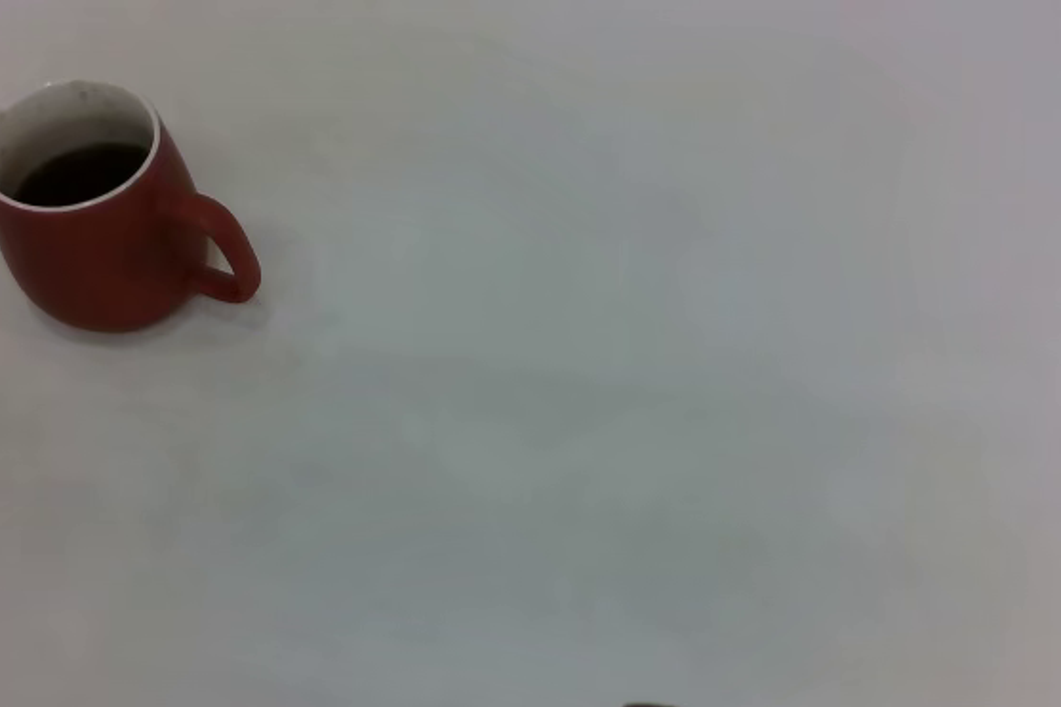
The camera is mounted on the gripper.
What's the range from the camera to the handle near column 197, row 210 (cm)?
51.9 cm from the camera.

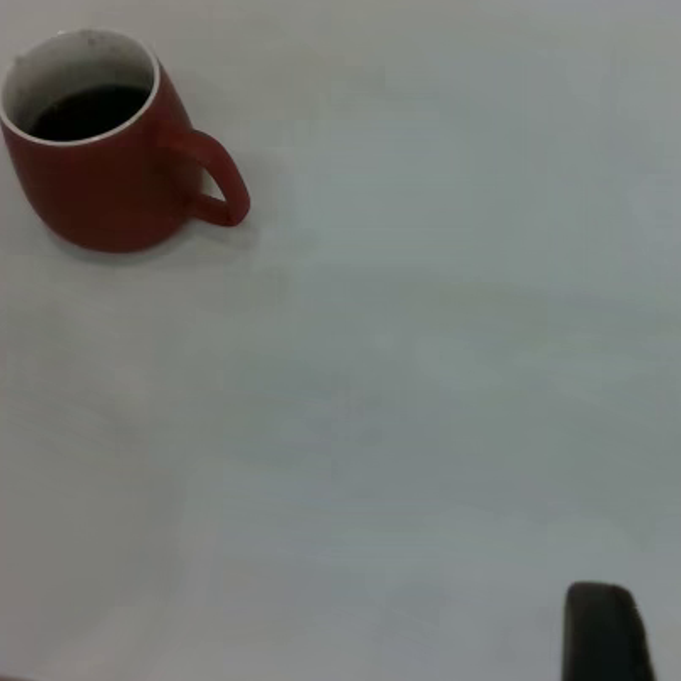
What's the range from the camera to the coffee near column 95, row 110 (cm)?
55.2 cm from the camera.

